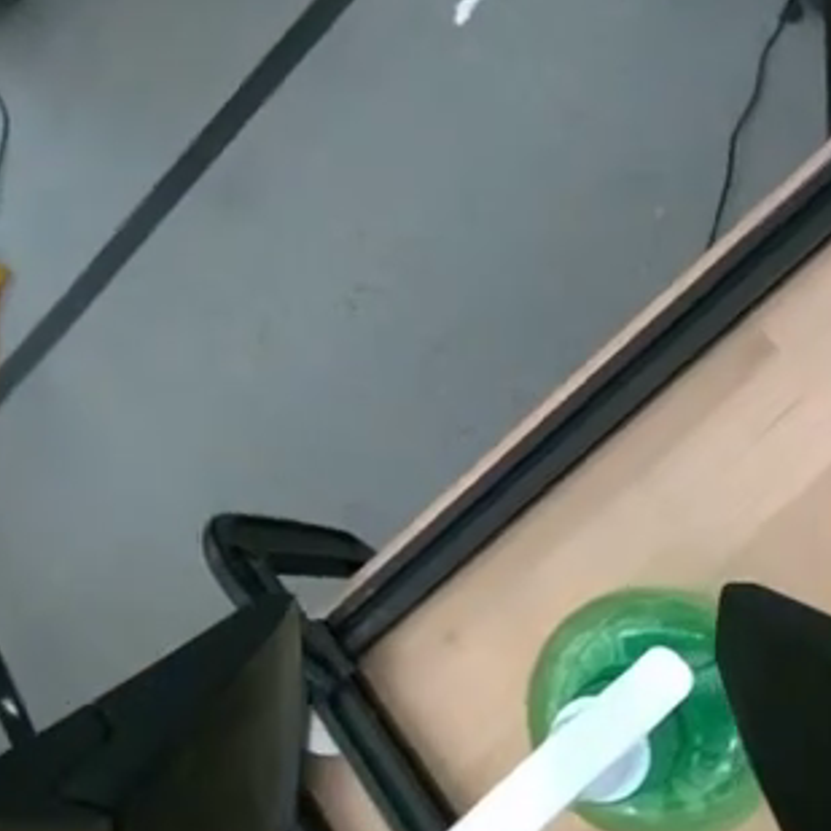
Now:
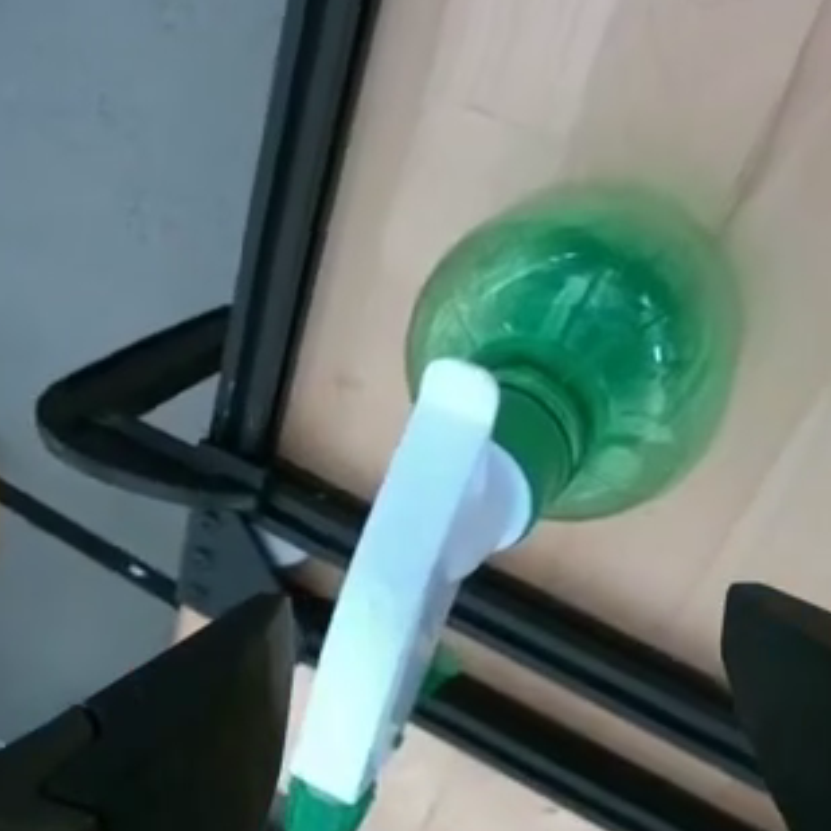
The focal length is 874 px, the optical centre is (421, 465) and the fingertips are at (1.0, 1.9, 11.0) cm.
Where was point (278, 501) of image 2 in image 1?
[344, 697]
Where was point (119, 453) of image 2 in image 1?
[257, 594]
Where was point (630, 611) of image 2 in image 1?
out of view
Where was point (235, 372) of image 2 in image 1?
[377, 586]
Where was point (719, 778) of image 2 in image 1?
out of view
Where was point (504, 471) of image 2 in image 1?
[637, 758]
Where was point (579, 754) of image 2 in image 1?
out of view
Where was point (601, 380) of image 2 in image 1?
[699, 737]
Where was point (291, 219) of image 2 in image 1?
[485, 518]
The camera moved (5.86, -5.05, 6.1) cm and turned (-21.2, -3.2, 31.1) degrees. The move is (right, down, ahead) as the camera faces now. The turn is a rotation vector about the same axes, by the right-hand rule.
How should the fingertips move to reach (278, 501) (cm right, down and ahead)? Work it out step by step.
Same point in image 1: (344, 697)
Lens distortion: small
Without the rotation = (344, 697) rotated by (21.2, 3.2, -31.1) degrees = (435, 376)
Disparity in x = 435 - 278 = 157 px
Pixels from centre = 435 - 421 = 14 px
Depth = (focal length * move right - pixels from centre * move ahead) / disparity = (874 * 5.86 - 14 * 6.1) / 157 = (5121.64 - 85.4) / 157 = 5036.24 / 157 = 32.1 cm
Right of the camera = (x - centre x) * depth / focal length = (278 - 421) * 32.1 / 874 = -5.3 cm
Down from the camera = (y - centre y) * depth / focal length = (501 - 465) * 32.1 / 874 = 1.3 cm
Offset = (right, down, depth) - fingertips = (-5.3, 1.3, 32.1) - (1.0, 1.9, 11.0) = (-6.3, -0.6, 21.1) cm
Between the fingers? no
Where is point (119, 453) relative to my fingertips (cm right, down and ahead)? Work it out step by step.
Same point in image 1: (257, 594)
Lens distortion: small
Without the rotation = (257, 594) rotated by (21.2, 3.2, -31.1) degrees = (309, 336)
Disparity in x = 309 - 119 = 190 px
Pixels from centre = 309 - 421 = -112 px
Depth = (focal length * move right - pixels from centre * move ahead) / disparity = (874 * 5.86 - (-112) * 6.1) / 190 = (5121.64 - (-683.2)) / 190 = 5804.84 / 190 = 30.6 cm
Right of the camera = (x - centre x) * depth / focal length = (119 - 421) * 30.6 / 874 = -10.6 cm
Down from the camera = (y - centre y) * depth / focal length = (453 - 465) * 30.6 / 874 = -0.4 cm
Offset = (right, down, depth) - fingertips = (-10.6, -0.4, 30.6) - (1.0, 1.9, 11.0) = (-11.6, -2.3, 19.6) cm
Between the fingers? no
